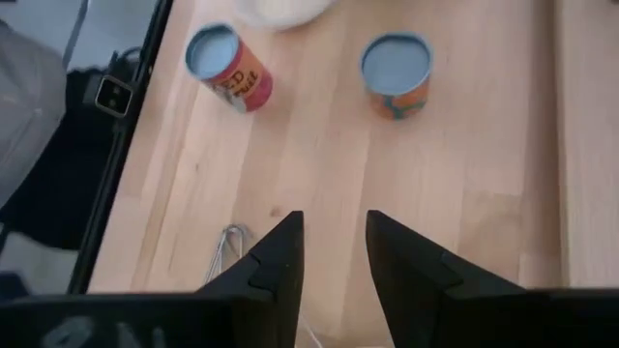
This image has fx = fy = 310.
- Is the separation between the orange-patterned can at <222, 62> and the tool tip below 100 millimetres?
- No
